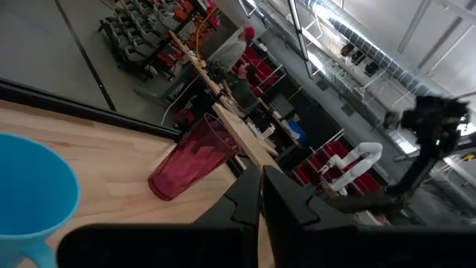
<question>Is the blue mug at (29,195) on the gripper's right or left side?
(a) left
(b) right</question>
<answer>(a)</answer>
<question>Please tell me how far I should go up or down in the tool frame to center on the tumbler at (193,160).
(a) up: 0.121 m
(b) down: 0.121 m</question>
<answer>(b)</answer>
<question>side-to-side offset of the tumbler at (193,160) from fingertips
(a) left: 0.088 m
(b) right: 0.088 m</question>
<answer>(a)</answer>
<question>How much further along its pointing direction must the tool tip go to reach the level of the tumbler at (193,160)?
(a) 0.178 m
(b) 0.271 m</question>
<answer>(b)</answer>
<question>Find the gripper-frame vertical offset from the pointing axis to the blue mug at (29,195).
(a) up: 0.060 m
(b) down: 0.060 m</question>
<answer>(b)</answer>
